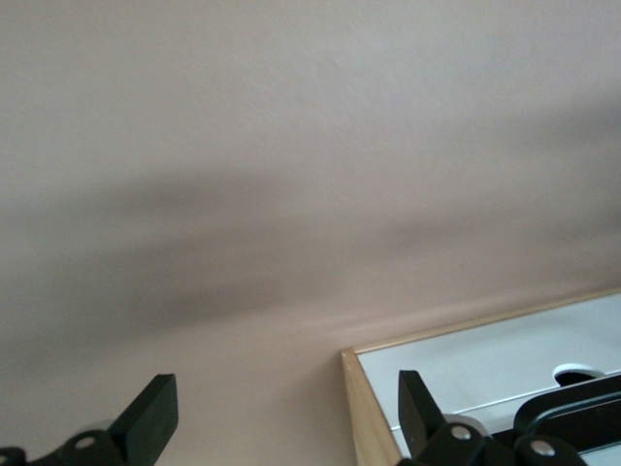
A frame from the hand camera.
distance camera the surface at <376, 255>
Roughly 36.3 centimeters.

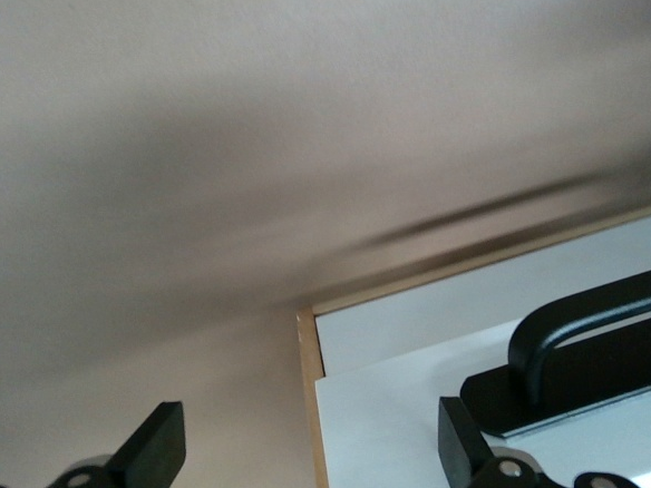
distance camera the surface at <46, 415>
Roughly 32.1 centimeters.

